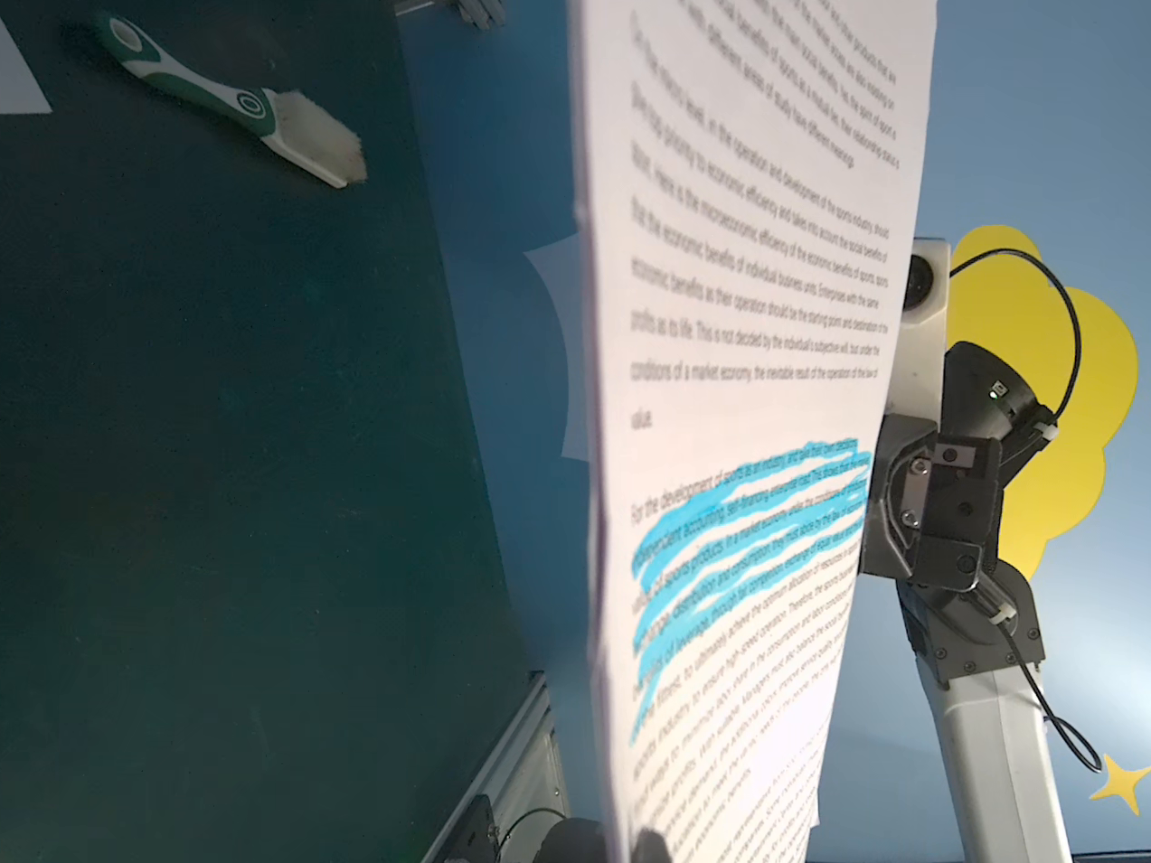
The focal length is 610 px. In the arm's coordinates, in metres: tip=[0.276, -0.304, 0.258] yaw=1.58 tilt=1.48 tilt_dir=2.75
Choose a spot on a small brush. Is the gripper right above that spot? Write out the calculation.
Small brush: pixel (290, 122)
Where the gripper would land: (626, 849)
Offset right in the picture ≈ -0.006 m
Offset up in the picture ≈ 0.392 m
Picture right, in the arm's axes = (cos(yaw), sin(yaw)) = (cos(1.58), sin(1.58)) = (-0.009, 1.000)
Picture up, in the arm's axes = (-sin(yaw), cos(yaw)) = (-1.000, -0.009)
Move = offset right × picture right + offset up × picture up = -0.006 × (-0.009, 1.000) + 0.392 × (-1.000, -0.009) = (-0.392, -0.010) m
Target = tip + move = (0.276, -0.304) + (-0.392, -0.010) = (-0.116, -0.314) m
Distance to move = √((-0.392)² + (-0.010)²) = 0.392 m
Lined up (within 0.02 m)? 0.392 ≥ 0.02, so no
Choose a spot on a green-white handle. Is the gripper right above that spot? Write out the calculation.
Green-white handle: pixel (122, 35)
Where the gripper would land: (626, 849)
Offset right in the picture ≈ -0.072 m
Offset up in the picture ≈ 0.321 m
Picture right, in the arm's axes = (cos(yaw), sin(yaw)) = (cos(1.58), sin(1.58)) = (-0.009, 1.000)
Picture up, in the arm's axes = (-sin(yaw), cos(yaw)) = (-1.000, -0.009)
Move = offset right × picture right + offset up × picture up = -0.072 × (-0.009, 1.000) + 0.321 × (-1.000, -0.009) = (-0.320, -0.075) m
Target = tip + move = (0.276, -0.304) + (-0.320, -0.075) = (-0.044, -0.379) m
Distance to move = √((-0.320)² + (-0.075)²) = 0.329 m
Lined up (within 0.02 m)? 0.329 ≥ 0.02, so no
